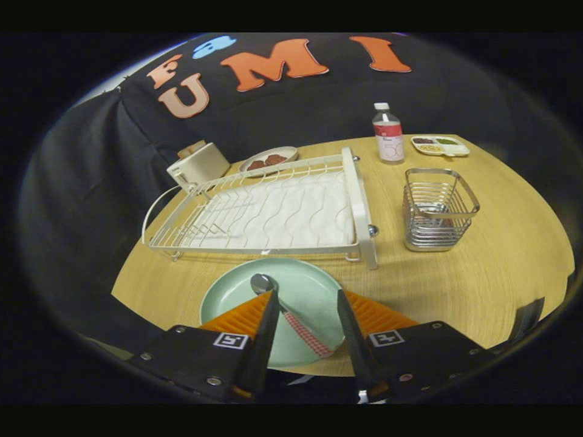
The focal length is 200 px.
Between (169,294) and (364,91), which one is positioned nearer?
(169,294)

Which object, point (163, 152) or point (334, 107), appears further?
point (163, 152)

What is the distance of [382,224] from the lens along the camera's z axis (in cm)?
30.3

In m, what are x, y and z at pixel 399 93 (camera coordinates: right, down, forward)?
(0.348, -0.481, 0.458)

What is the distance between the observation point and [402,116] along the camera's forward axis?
52.0 cm

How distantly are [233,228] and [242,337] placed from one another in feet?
1.180

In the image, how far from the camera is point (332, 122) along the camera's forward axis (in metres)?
0.624

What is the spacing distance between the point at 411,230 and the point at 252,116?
2.381 ft

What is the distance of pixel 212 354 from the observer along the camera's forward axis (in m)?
0.059

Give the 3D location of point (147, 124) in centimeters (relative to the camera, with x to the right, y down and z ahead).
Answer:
(-78.8, -59.6, 75.5)

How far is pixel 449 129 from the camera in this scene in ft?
1.543

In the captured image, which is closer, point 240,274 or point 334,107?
point 240,274

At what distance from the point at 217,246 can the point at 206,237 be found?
0.189 feet

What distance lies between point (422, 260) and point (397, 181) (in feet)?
0.692

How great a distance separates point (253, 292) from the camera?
0.263 metres

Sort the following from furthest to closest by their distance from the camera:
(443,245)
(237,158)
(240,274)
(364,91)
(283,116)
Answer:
(237,158), (283,116), (364,91), (240,274), (443,245)

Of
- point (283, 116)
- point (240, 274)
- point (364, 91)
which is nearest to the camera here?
point (240, 274)

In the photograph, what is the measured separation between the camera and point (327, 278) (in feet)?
0.758

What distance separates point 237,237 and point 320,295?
0.228m

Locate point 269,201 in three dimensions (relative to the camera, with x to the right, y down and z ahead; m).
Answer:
(-0.048, -0.045, 0.442)

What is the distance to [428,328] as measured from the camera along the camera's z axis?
66mm

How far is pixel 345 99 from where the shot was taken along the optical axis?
542 millimetres

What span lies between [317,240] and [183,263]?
0.304 metres
